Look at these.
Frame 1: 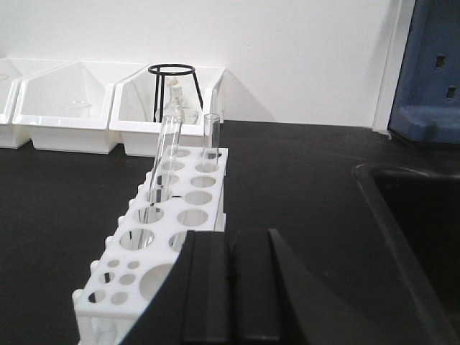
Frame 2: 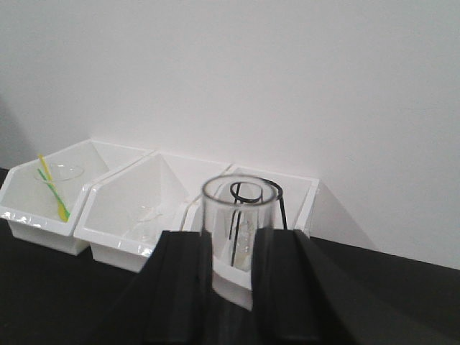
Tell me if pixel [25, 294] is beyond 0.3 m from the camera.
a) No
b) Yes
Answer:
b
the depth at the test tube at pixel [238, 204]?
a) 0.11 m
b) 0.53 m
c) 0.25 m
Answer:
a
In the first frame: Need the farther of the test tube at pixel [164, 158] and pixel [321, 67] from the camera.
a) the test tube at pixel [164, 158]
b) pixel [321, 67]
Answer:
b
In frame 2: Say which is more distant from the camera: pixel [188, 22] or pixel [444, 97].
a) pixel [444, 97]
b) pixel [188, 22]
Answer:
b
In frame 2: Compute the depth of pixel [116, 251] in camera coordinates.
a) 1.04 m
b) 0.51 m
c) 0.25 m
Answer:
b
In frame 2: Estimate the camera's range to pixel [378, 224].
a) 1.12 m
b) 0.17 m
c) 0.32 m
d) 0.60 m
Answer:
d
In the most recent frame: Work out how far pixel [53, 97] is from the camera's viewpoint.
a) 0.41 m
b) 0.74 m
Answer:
b
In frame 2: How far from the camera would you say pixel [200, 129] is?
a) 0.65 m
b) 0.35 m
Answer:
a
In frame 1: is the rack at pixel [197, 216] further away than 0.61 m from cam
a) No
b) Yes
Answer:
a
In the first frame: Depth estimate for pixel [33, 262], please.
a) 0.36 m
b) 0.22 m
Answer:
a
